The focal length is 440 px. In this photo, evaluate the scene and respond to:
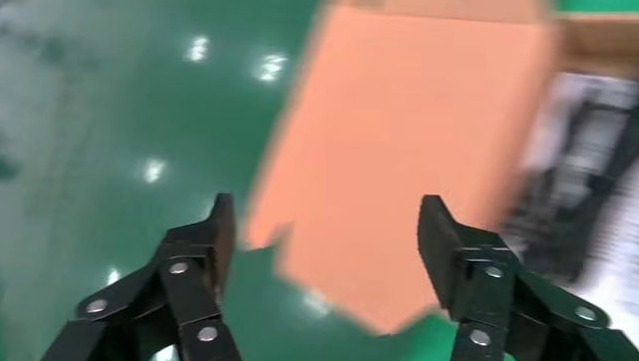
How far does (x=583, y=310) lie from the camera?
0.105m

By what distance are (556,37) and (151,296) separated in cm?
29.1

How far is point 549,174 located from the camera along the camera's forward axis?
0.302m

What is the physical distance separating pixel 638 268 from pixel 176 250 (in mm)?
275

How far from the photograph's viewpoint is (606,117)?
28.4 centimetres

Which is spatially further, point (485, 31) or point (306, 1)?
point (306, 1)

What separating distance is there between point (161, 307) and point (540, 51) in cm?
27.7

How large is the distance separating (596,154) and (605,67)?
56 millimetres

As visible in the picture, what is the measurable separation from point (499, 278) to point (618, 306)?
0.703 ft

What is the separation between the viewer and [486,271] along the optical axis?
0.116 metres

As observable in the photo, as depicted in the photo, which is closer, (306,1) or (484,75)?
(484,75)

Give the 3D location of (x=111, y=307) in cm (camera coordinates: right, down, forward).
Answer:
(-4.9, 3.0, 9.9)

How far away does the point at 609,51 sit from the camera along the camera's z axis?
0.284m

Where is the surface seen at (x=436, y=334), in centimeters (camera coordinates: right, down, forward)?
(9.2, 12.2, 34.4)

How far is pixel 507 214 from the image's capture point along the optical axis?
0.315m

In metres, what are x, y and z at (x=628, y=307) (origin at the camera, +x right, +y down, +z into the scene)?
(0.187, 0.077, 0.267)

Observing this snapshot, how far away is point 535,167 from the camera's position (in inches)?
12.14

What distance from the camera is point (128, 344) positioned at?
0.337ft

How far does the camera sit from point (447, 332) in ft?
1.111

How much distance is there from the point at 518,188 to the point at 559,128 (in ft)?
0.155
